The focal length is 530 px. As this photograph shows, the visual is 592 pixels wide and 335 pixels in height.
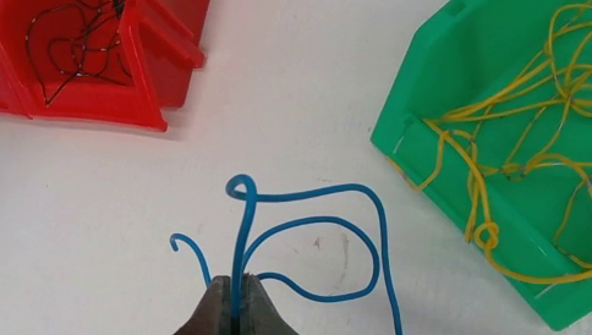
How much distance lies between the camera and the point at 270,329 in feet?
0.319

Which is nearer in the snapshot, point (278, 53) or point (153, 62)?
point (153, 62)

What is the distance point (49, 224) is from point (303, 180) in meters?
0.198

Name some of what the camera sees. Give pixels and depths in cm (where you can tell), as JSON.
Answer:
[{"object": "green bin", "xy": [544, 301], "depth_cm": 21.9}, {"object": "red bins", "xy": [89, 102], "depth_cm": 33.7}, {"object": "looping blue cable", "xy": [242, 230]}]

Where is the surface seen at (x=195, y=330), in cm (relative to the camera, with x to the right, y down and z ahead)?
(-1.9, 3.1, 9.6)

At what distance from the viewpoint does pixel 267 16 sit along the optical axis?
1.166ft

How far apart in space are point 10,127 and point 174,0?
0.640 feet

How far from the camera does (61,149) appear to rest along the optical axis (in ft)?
1.271

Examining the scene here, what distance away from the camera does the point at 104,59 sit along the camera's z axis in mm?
382

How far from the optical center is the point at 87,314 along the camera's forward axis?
336 mm

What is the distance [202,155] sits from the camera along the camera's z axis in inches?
13.43

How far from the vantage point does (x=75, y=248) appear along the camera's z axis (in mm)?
356

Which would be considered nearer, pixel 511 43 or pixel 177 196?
pixel 511 43

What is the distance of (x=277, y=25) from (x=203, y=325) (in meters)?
0.280

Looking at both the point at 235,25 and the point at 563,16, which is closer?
the point at 563,16

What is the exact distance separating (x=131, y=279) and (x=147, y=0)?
171 millimetres

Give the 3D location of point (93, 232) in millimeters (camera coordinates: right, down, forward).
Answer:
(-142, 45, 354)

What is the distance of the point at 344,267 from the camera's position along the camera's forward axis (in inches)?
11.31
